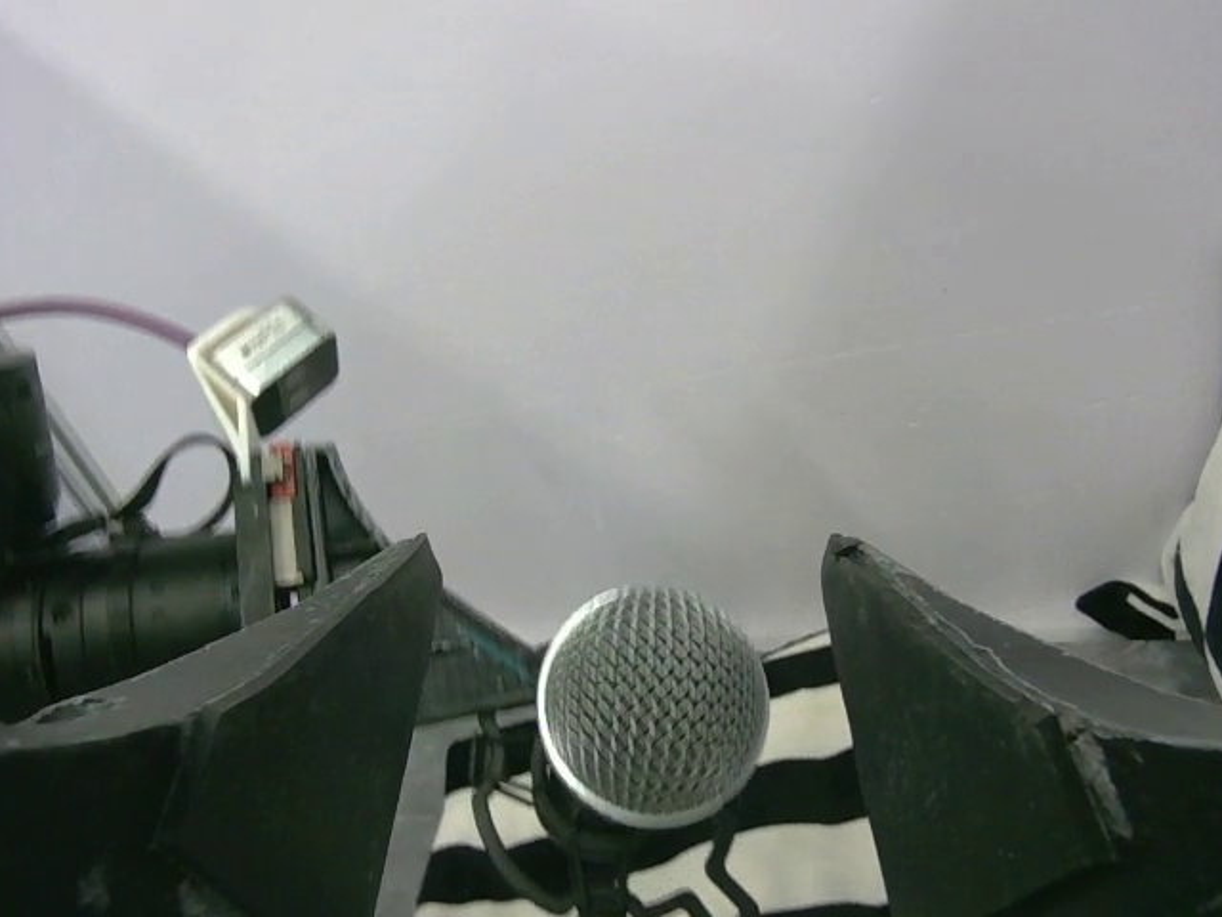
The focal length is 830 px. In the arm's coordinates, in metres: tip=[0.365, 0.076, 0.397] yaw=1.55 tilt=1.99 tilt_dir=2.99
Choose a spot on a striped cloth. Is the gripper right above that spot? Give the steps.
Striped cloth: pixel (800, 864)
Spot straight below the gripper: (701, 750)
Gap right in the picture ~ -0.007 m (as if seen from straight overhead; perspective puts the point's pixel right of the landing spot)
Gap up in the picture ~ 0.190 m (as if seen from straight overhead; perspective puts the point's pixel below the landing spot)
Picture right, in the arm's axes = (cos(yaw), sin(yaw)) = (cos(1.55), sin(1.55)) = (0.021, 1.000)
Picture up, in the arm's axes = (-sin(yaw), cos(yaw)) = (-1.000, 0.021)
Move = gap right * picture right + gap up * picture up = -0.007 * (0.021, 1.000) + 0.190 * (-1.000, 0.021) = (-0.190, -0.003) m
Goal = tip + move = (0.365, 0.076) + (-0.190, -0.003) = (0.175, 0.073) m
Distance to move = sqrt((-0.190)**2 + (-0.003)**2) = 0.190 m
Lined up (within 0.02 m)? 0.190 >= 0.02, so no
